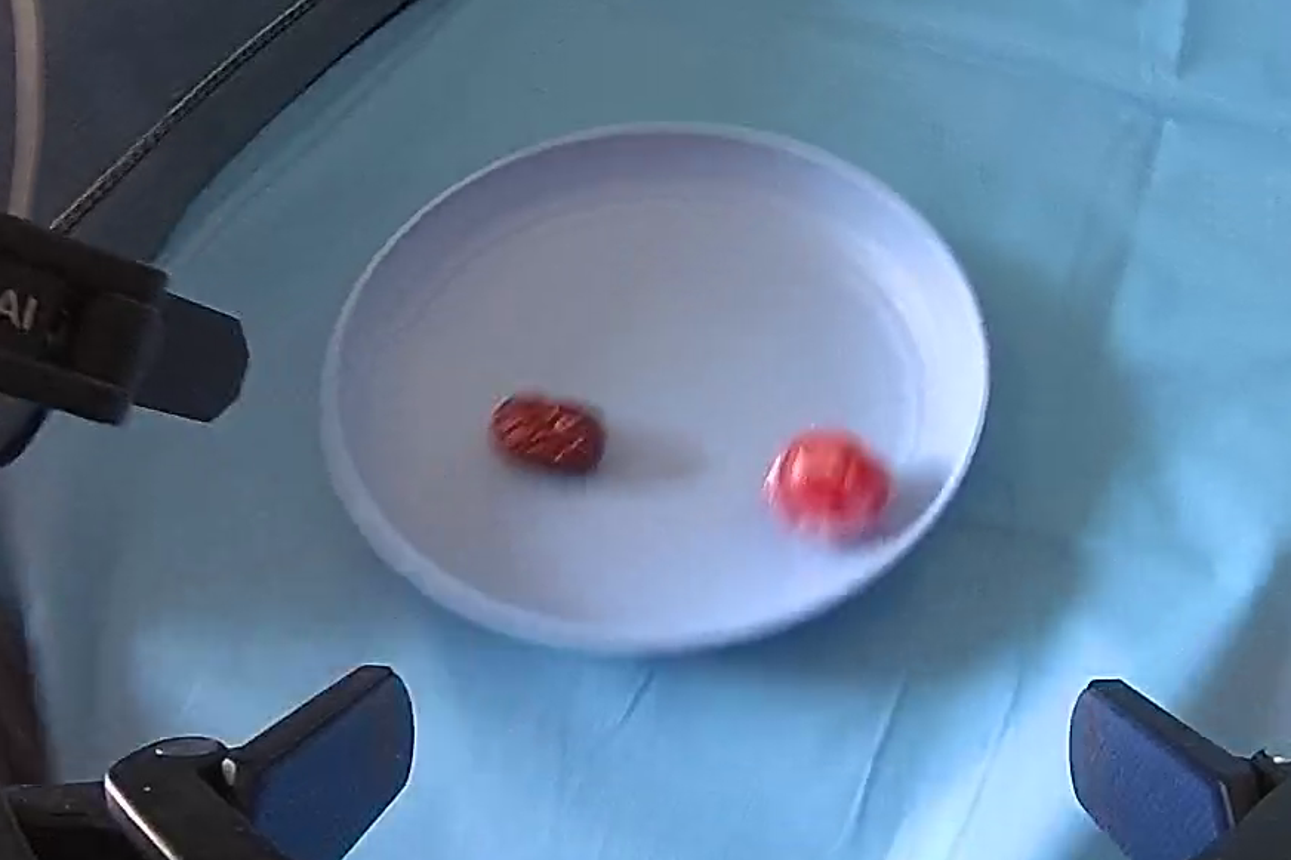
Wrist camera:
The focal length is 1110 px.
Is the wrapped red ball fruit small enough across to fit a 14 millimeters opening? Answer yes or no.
No.

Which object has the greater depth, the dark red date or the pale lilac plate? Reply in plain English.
Of the dark red date and the pale lilac plate, the more remote from the camera is the pale lilac plate.

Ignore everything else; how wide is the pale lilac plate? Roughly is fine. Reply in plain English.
The estimated width of the pale lilac plate is 192 millimeters.

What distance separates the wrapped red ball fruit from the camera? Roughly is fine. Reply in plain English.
The wrapped red ball fruit has a depth from the camera of 289 millimeters.

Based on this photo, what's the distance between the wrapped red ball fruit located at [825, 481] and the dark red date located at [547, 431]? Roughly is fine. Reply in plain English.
Between the wrapped red ball fruit and the dark red date, the distance is 80 millimeters.

